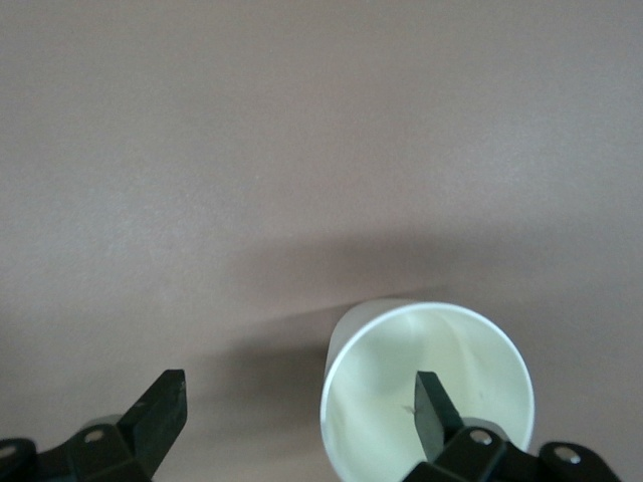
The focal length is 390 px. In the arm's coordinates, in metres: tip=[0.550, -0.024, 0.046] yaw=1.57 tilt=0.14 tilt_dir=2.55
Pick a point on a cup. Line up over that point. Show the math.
Cup: at (389, 338)
Spot straight below the gripper: (299, 361)
Offset right in the image ≈ 0.050 m
Offset up in the image ≈ 0.011 m
Image right, in the arm's axes = (cos(yaw), sin(yaw)) = (cos(1.57), sin(1.57)) = (0.001, 1.000)
Image up, in the arm's axes = (-sin(yaw), cos(yaw)) = (-1.000, 0.001)
Move = offset right * image right + offset up * image up = 0.050 * (0.001, 1.000) + 0.011 * (-1.000, 0.001) = (-0.011, 0.050) m
Target = tip + move = (0.550, -0.024) + (-0.011, 0.050) = (0.539, 0.026) m
Distance to move = sqrt((-0.011)^2 + 0.050^2) = 0.051 m
Lined up to begin with (within 0.02 m)? 0.051 >= 0.02, so no
